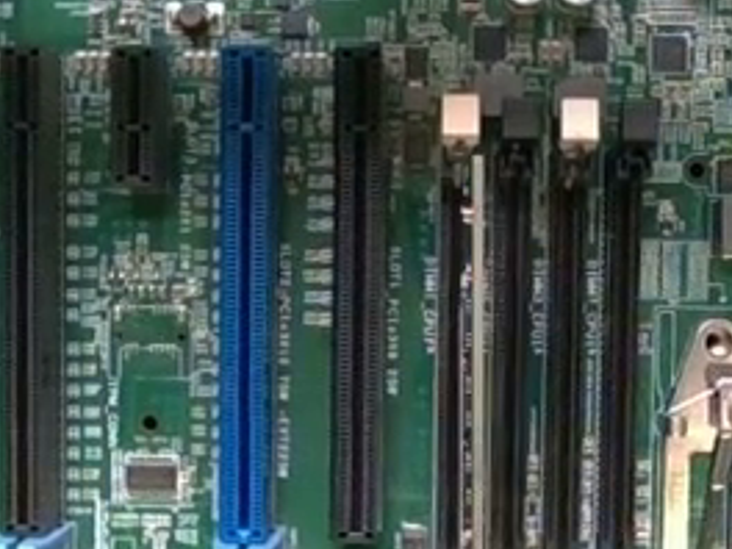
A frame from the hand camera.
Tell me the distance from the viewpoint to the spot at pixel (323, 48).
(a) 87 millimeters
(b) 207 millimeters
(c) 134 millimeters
(b) 207 millimeters
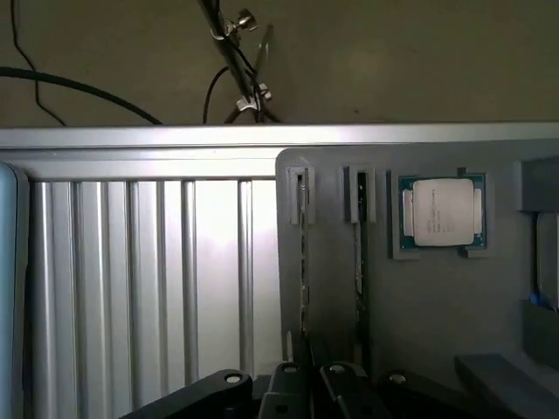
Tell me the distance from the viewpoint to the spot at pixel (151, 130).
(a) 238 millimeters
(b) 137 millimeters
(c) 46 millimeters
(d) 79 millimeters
(a) 238 millimeters
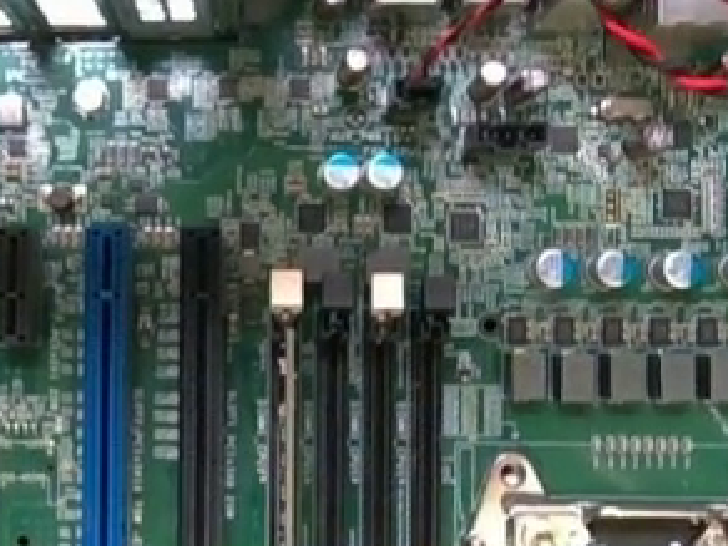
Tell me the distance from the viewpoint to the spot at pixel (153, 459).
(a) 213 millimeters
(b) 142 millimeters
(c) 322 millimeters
(a) 213 millimeters
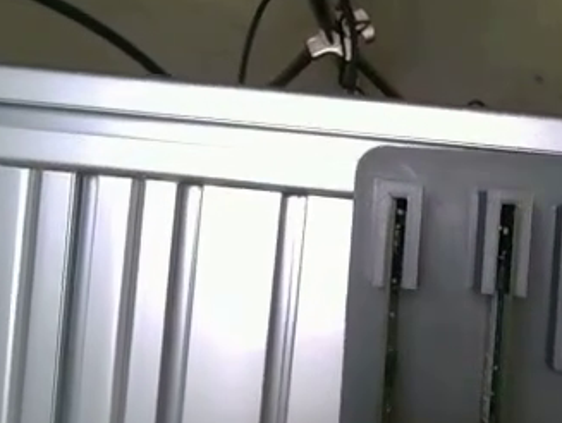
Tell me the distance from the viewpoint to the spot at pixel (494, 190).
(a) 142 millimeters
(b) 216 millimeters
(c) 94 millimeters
(b) 216 millimeters
